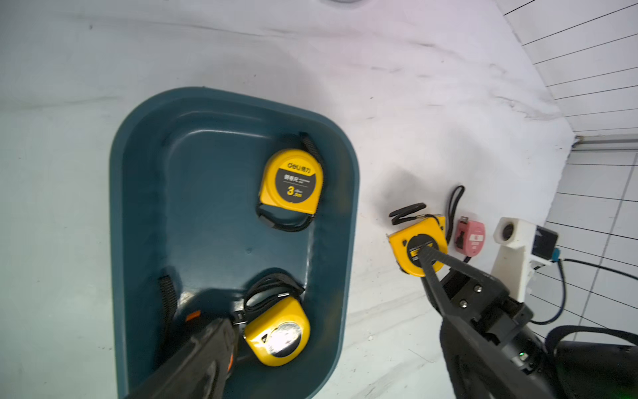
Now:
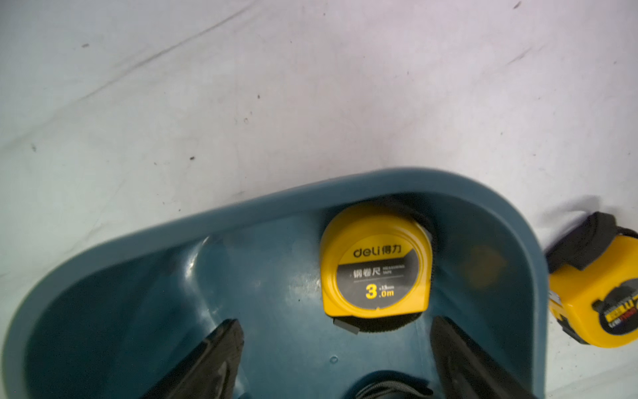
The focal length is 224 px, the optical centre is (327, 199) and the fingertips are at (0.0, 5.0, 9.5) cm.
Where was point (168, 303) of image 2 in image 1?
[153, 166]
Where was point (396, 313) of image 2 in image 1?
[299, 210]
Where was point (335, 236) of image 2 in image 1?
[277, 156]
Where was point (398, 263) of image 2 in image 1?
[307, 179]
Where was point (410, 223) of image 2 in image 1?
[316, 162]
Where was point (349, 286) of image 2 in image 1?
[280, 183]
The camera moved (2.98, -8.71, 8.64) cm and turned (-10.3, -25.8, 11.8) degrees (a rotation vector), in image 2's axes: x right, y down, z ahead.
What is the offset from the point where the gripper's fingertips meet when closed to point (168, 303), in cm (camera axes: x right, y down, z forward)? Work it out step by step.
Same point in image 1: (153, 166)
Lens distortion: small
Corrected for the turn = (153, 166) rotated by (10.3, 25.8, -11.8) degrees = (270, 155)
Disparity in y = 155 - 303 = -148 px
Pixels from centre = 155 - 199 = -44 px
Depth = (focal length * move down - pixels from centre * move ahead) / disparity = (224 * (-8.71) - (-44) * 8.64) / (-148) = (-1951.04 - (-380.16)) / (-148) = -1570.88 / (-148) = 10.6 cm
Right of the camera: about -7.6 cm
Down from the camera: about 4.6 cm
From the fingertips = (right, down, depth) - fingertips = (-7.6, 4.6, 10.6) - (0.0, 5.0, 9.5) = (-7.6, -0.4, 1.1) cm
Between the fingers? no
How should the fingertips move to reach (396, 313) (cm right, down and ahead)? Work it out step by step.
Same point in image 1: (299, 210)
Lens distortion: small
Corrected for the turn = (299, 210) rotated by (10.3, 25.8, -11.8) degrees = (401, 164)
Disparity in y = 164 - 313 = -149 px
Pixels from centre = 164 - 199 = -35 px
Depth = (focal length * move down - pixels from centre * move ahead) / disparity = (224 * (-8.71) - (-35) * 8.64) / (-149) = (-1951.04 - (-302.4)) / (-149) = -1648.64 / (-149) = 11.1 cm
Right of the camera: about 3.4 cm
Down from the camera: about 5.3 cm
From the fingertips = (right, down, depth) - fingertips = (3.4, 5.3, 11.1) - (0.0, 5.0, 9.5) = (3.4, 0.3, 1.6) cm
Between the fingers? maybe
